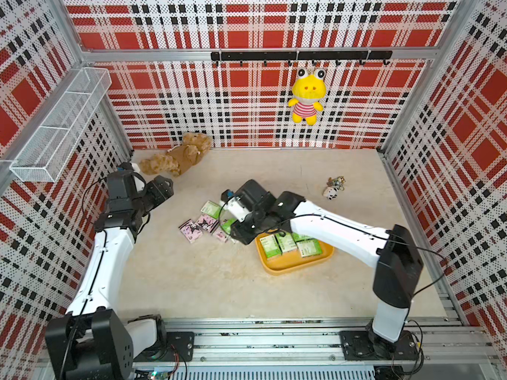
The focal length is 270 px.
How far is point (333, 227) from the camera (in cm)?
52.4
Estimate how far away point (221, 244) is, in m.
0.951
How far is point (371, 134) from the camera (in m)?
1.213
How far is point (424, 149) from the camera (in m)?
1.028
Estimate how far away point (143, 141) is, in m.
1.255
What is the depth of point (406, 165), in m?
1.140
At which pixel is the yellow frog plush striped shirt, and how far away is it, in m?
(309, 88), 0.925 m
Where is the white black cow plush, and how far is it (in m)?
(330, 193), 1.061 m
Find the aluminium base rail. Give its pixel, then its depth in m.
(243, 351), 0.746 m
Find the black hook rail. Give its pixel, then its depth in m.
(337, 55), 0.905 m
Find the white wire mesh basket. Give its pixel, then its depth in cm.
(41, 159), 69.4 cm
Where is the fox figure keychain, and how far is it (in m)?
(339, 181), 1.103 m
